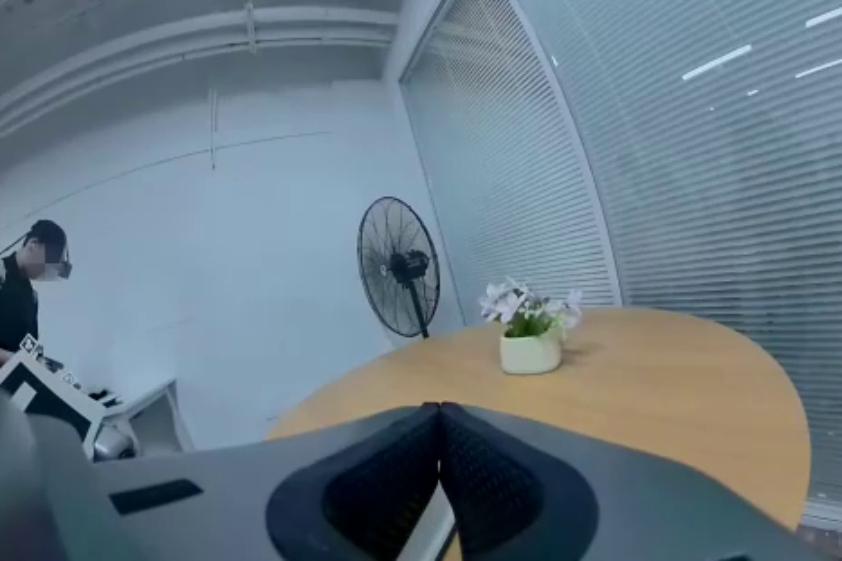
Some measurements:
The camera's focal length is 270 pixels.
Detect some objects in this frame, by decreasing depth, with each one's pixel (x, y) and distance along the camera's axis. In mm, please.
- black fan: [397, 257]; 1483 mm
- potted white flower: [534, 334]; 505 mm

